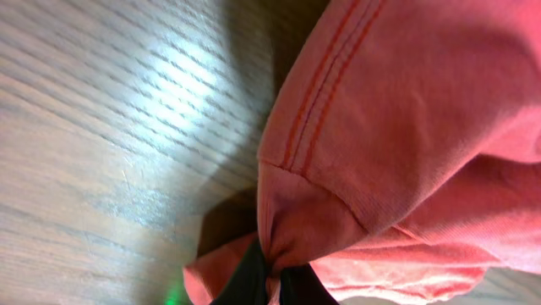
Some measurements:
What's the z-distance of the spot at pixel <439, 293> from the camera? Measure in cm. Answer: about 20.0 cm
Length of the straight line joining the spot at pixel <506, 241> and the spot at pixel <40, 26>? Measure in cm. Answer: about 24.1 cm
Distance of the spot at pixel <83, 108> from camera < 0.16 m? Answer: yes
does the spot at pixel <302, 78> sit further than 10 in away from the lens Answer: no
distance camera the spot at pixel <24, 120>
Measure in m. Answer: about 0.115 m
